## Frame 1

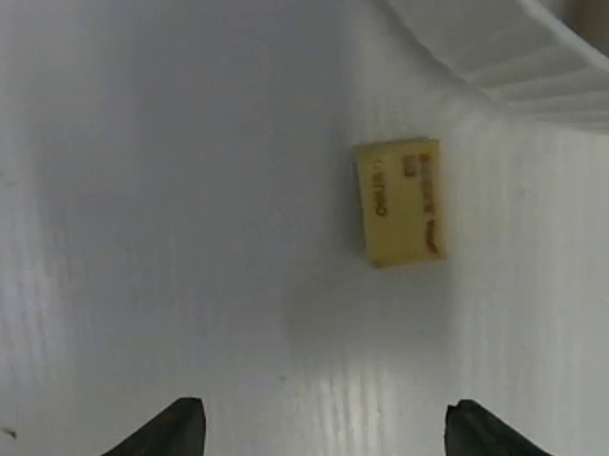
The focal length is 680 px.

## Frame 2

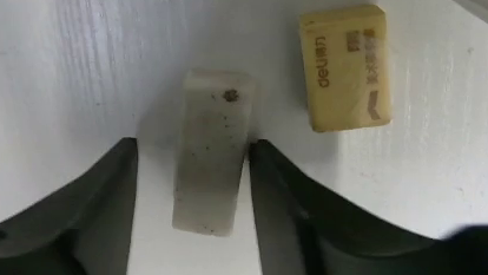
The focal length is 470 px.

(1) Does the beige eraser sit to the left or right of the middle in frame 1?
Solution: right
